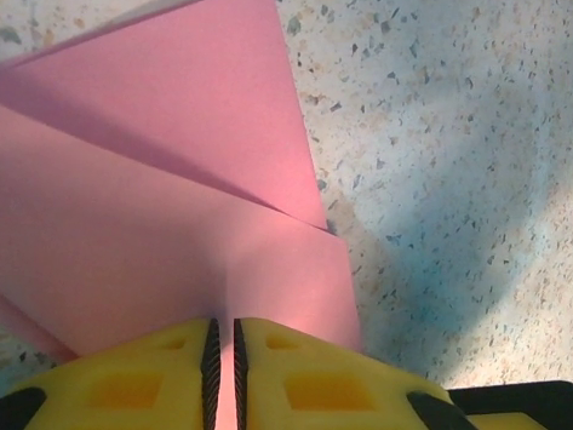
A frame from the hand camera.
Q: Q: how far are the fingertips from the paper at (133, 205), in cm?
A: Roughly 3.5 cm.
